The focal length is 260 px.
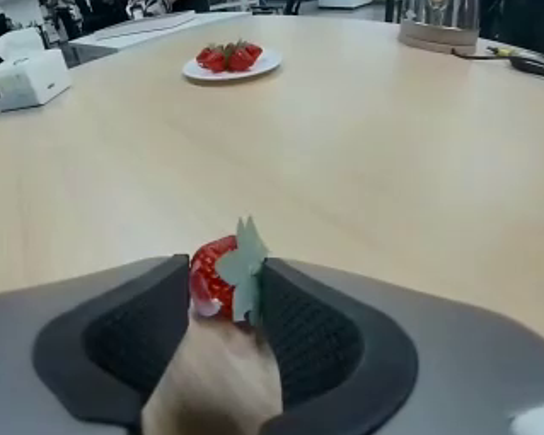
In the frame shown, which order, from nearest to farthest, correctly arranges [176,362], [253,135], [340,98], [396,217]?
[176,362] < [396,217] < [253,135] < [340,98]

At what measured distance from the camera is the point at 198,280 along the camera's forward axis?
11.8 centimetres

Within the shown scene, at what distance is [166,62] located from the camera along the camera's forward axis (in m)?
0.393

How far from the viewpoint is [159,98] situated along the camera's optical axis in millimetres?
279

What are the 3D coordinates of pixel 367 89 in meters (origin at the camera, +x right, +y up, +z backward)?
(0.113, 0.137, -0.264)

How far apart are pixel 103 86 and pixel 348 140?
39.5 centimetres

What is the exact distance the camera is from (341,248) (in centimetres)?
13.9

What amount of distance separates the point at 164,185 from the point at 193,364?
11.7 centimetres

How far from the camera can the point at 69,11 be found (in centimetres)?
268.9

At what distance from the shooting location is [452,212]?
0.149m

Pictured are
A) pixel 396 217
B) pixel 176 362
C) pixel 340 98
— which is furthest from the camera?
pixel 340 98

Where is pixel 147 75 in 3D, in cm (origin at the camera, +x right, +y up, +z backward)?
(-20.3, 22.4, -34.4)

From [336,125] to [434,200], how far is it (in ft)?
0.339

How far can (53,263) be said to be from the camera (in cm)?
12.7

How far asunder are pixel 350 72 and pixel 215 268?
307 mm

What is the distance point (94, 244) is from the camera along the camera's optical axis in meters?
0.139

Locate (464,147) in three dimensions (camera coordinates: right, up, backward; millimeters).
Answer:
(159, 46, -187)

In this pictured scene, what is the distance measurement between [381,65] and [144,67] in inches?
16.28

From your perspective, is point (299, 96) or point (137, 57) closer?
point (299, 96)

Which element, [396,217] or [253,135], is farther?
[253,135]

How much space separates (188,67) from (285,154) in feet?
0.840

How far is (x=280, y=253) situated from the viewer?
0.139m

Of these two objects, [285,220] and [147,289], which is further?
[285,220]
